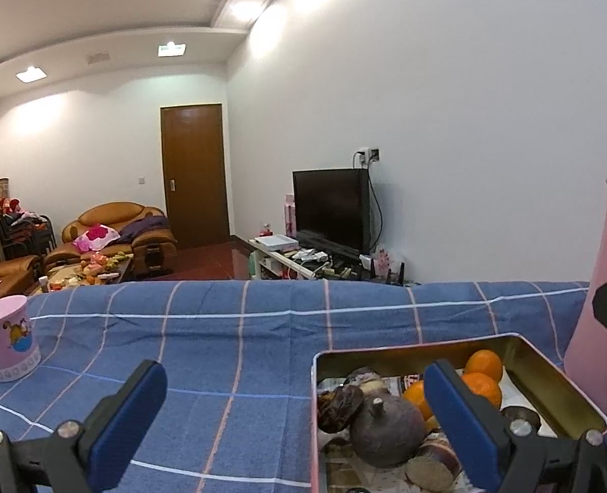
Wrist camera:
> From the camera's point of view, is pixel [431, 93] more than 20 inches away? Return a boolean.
true
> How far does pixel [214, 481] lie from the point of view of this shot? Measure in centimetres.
It's 15.6 centimetres away.
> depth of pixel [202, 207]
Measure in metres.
That's 4.329 metres.
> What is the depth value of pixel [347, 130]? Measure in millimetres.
The depth is 1816 millimetres.
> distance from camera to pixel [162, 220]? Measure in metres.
It's about 3.432 metres away.
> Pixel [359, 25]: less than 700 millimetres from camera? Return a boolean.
false
